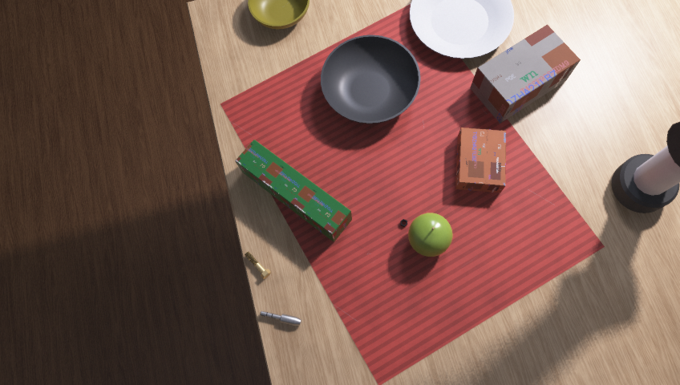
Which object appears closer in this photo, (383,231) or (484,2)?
(383,231)

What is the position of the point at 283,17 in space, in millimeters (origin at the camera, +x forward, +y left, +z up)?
(873, 93, 289)

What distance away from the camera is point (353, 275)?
2.420ft

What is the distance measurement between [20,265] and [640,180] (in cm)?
160.3

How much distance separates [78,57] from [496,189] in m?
1.561

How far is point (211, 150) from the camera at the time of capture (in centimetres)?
163.8

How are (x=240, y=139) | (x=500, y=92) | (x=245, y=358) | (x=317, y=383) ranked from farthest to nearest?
(x=245, y=358) → (x=240, y=139) → (x=500, y=92) → (x=317, y=383)

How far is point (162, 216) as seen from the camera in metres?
1.579

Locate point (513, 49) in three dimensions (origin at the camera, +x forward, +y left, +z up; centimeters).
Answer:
(76.8, -25.2, 20.8)

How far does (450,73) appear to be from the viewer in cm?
82.8

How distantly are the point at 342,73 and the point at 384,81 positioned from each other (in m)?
0.068

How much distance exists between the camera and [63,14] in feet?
5.992

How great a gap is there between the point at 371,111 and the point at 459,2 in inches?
9.60

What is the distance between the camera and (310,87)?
0.833m

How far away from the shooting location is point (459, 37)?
2.766 ft

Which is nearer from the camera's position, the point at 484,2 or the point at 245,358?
the point at 484,2

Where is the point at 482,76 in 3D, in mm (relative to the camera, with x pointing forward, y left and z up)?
(764, -206, 167)

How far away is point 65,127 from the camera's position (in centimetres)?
168.9

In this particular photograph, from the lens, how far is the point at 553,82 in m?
0.776

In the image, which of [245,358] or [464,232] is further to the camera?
[245,358]

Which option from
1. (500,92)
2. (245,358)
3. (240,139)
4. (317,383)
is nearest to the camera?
(317,383)

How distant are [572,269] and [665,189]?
0.158 meters

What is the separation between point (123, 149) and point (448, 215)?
4.056 ft
